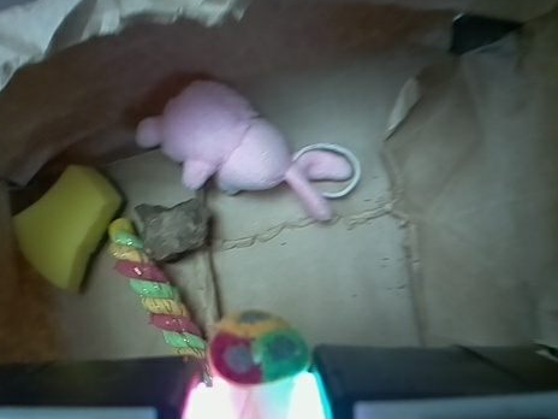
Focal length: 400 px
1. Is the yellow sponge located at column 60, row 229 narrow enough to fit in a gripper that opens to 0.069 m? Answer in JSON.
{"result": true}
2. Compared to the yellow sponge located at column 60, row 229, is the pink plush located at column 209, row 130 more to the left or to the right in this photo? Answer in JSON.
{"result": "right"}
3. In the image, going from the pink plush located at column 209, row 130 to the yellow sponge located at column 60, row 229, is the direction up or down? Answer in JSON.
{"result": "down"}
